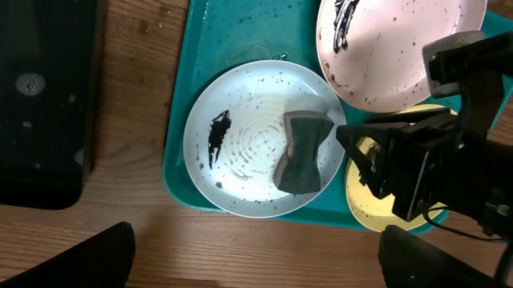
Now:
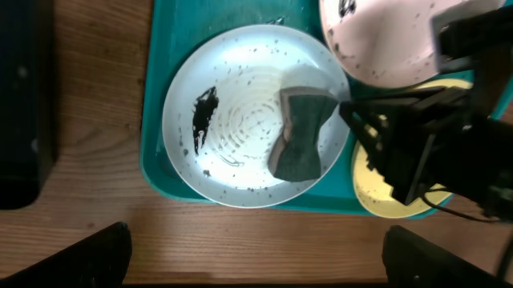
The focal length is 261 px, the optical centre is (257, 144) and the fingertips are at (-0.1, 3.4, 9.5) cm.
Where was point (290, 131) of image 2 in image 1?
[293, 148]
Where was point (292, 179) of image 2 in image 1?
[295, 192]
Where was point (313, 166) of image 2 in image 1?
[313, 180]
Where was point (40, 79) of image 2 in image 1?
[90, 103]
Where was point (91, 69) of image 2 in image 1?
[128, 94]
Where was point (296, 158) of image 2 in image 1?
[297, 172]
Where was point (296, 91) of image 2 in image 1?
[297, 114]
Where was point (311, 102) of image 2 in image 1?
[310, 123]
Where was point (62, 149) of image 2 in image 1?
[98, 161]
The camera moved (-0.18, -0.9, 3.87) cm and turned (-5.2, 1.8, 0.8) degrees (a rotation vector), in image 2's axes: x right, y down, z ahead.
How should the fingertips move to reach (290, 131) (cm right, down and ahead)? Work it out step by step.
Same point in image 1: (293, 148)
Lens distortion: small
Corrected for the turn = (293, 148) rotated by (5.2, -1.8, -0.8) degrees = (285, 124)
Parallax in y = 124 − 131 = -7 px, too small to triangulate
Depth by eye ≈ 25.6 cm
Right of the camera = (x − centre x) × depth ÷ focal length = (290 − 257) × 25.6 ÷ 261 = 3.2 cm
Down from the camera = (y − centre y) × depth ÷ focal length = (131 − 144) × 25.6 ÷ 261 = -1.3 cm
From the fingertips = (right, down, depth) − fingertips = (3.2, -1.3, 25.6) − (-0.1, 3.4, 9.5) = (3.3, -4.7, 16.1) cm
Is that point where the fingertips would close? no
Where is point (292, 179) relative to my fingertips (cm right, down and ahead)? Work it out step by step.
Same point in image 1: (295, 192)
Lens distortion: small
Corrected for the turn = (295, 192) rotated by (5.2, -1.8, -0.8) degrees = (287, 167)
Parallax in y = 167 − 179 = -12 px
Pixels from centre = 167 − 144 = 23 px
Depth = (focal length × move down − pixels from centre × move ahead) ÷ parallax = (261 × (-0.9) − 23 × 3.87) ÷ (-12) = (-234.9 − 89.01) ÷ (-12) = -323.91 ÷ (-12) = 27.0 cm
Right of the camera = (x − centre x) × depth ÷ focal length = (292 − 257) × 27.0 ÷ 261 = 3.6 cm
Down from the camera = (y − centre y) × depth ÷ focal length = (179 − 144) × 27.0 ÷ 261 = 3.6 cm
From the fingertips = (right, down, depth) − fingertips = (3.6, 3.6, 27.0) − (-0.1, 3.4, 9.5) = (3.7, 0.2, 17.5) cm
Is that point where the fingertips would close? no
